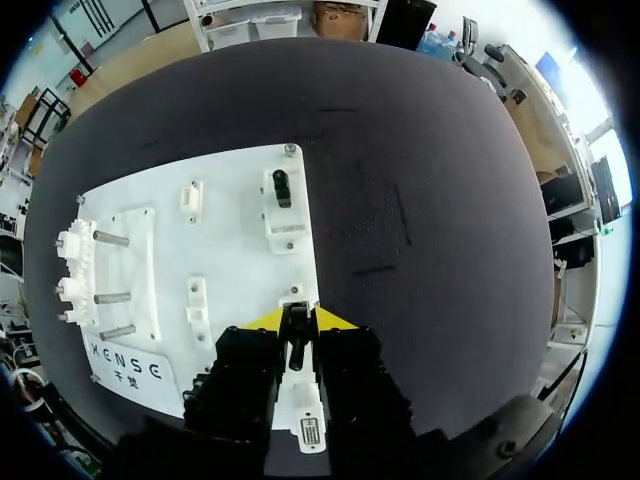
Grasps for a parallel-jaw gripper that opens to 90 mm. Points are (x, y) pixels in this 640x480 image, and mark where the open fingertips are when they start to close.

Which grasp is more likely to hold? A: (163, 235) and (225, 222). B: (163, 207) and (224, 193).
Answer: B

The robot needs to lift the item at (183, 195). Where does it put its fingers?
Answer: [[176, 199], [210, 198]]

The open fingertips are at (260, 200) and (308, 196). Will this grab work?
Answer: Yes

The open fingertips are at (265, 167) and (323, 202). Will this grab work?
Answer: Yes

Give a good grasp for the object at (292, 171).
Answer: [[244, 201], [324, 197]]

